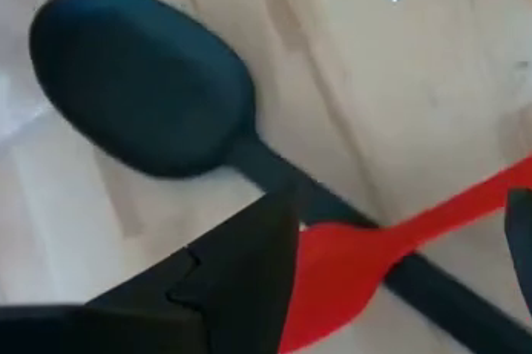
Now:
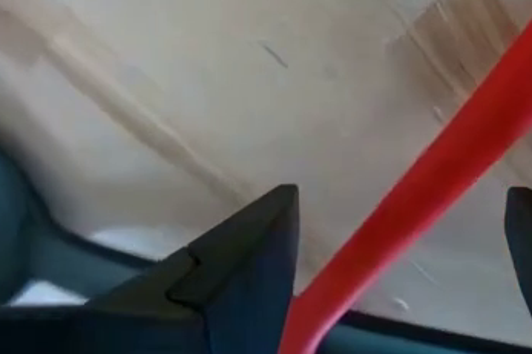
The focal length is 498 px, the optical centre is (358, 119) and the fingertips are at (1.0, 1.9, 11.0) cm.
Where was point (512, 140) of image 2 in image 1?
out of view
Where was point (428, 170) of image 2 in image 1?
[489, 189]
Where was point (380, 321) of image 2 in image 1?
[435, 271]
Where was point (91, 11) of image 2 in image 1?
[344, 39]
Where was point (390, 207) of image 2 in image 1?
[459, 201]
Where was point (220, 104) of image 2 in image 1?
[387, 113]
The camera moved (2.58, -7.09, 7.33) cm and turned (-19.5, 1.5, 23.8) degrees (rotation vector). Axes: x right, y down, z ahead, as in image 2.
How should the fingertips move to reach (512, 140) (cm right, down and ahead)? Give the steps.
In image 1: out of view, so can't triangulate
Estimated depth ≈ 10.9 cm
Right of the camera = (x − centre x) × depth / focal length = (512 − 358) × 10.9 / 498 = 3.4 cm
Down from the camera = (y − centre y) × depth / focal length = (140 − 119) × 10.9 / 498 = 0.5 cm
From the fingertips = (right, down, depth) − fingertips = (3.4, 0.5, 10.9) − (1.0, 1.9, 11.0) = (2.4, -1.4, -0.1) cm
Between the fingers? maybe
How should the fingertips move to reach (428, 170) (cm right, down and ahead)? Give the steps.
In image 1: (489, 189)
Lens distortion: small
Without the rotation = (489, 189) rotated by (19.5, -1.5, -23.8) degrees = (461, -35)
Disparity in y = -35 − 170 = -205 px
Pixels from centre = -35 − 119 = -154 px
Depth = (focal length × move down − pixels from centre × move ahead) / disparity = (498 × (-7.09) − (-154) × 7.33) / (-205) = (-3530.82 − (-1128.82)) / (-205) = -2402 / (-205) = 11.7 cm
Right of the camera = (x − centre x) × depth / focal length = (428 − 358) × 11.7 / 498 = 1.6 cm
Down from the camera = (y − centre y) × depth / focal length = (170 − 119) × 11.7 / 498 = 1.2 cm
From the fingertips = (right, down, depth) − fingertips = (1.6, 1.2, 11.7) − (1.0, 1.9, 11.0) = (0.6, -0.7, 0.7) cm
Between the fingers? maybe
